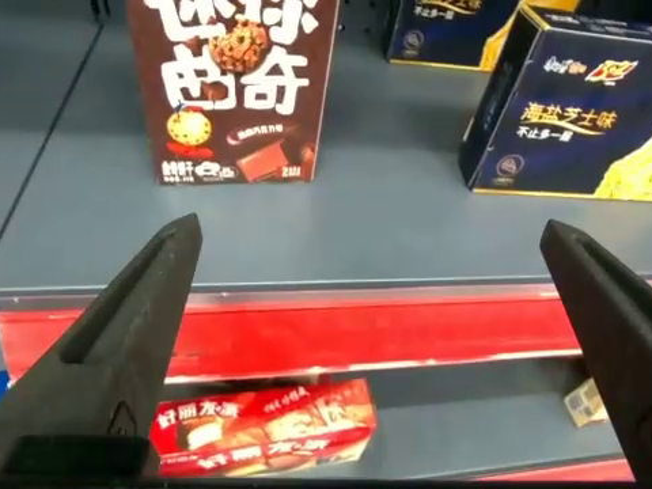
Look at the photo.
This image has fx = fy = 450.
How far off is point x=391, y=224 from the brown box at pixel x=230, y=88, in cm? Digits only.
11.4

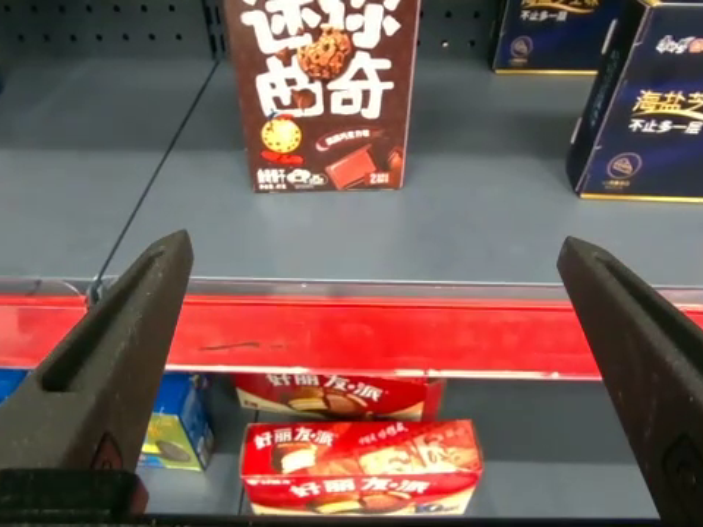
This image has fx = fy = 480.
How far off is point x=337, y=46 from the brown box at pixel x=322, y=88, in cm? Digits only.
2.2

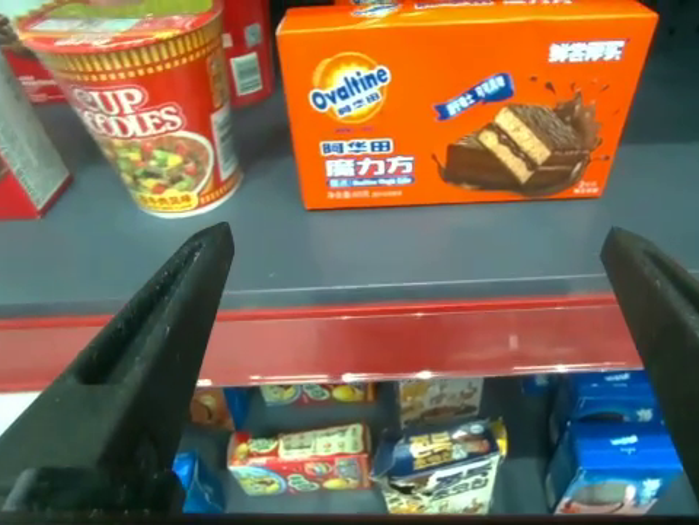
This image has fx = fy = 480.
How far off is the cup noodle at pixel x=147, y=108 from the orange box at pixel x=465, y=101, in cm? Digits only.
15.5

